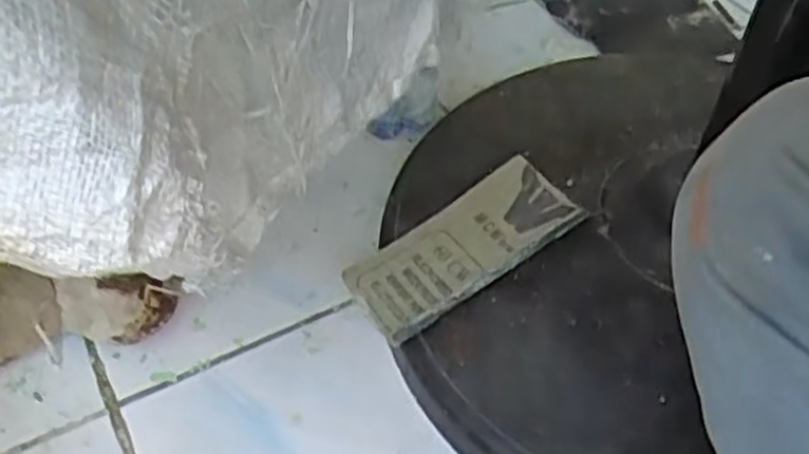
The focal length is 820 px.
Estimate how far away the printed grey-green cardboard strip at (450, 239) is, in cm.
49.4
